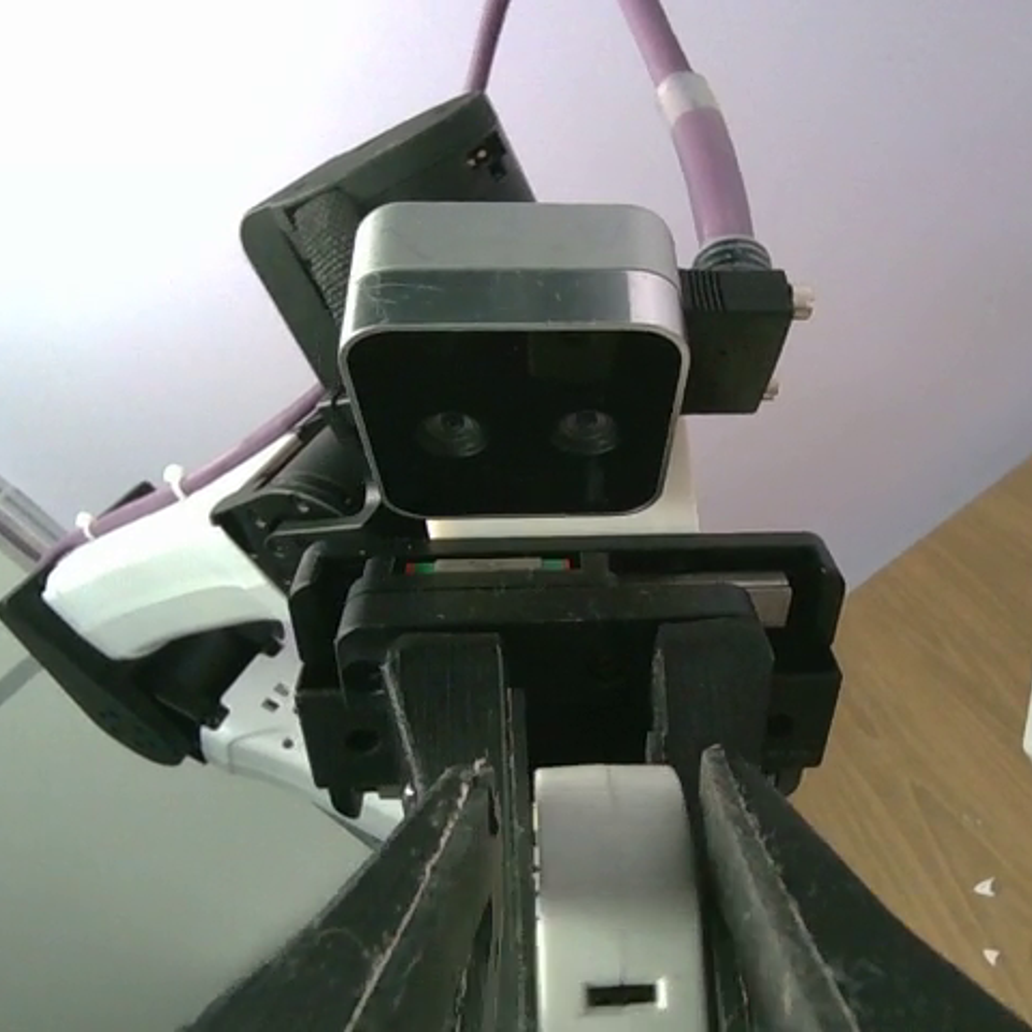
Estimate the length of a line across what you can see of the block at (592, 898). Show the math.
Physical size ≈ 1.6 cm
Opposite edges: (535, 900), (696, 897)
Apparent size = √((696 − 535)² + (900 − 897)²) = 161 px
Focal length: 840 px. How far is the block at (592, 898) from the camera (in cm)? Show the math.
Depth = focal length × physical size / apparent size = 840 × 1.6 / 161 = 8.3 cm
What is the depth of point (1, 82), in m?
0.538
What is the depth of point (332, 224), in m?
0.180
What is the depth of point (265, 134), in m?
0.573
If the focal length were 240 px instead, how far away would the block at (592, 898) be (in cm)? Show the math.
Depth = focal length × physical size / apparent size = 240 × 1.6 / 161 = 2.4 cm
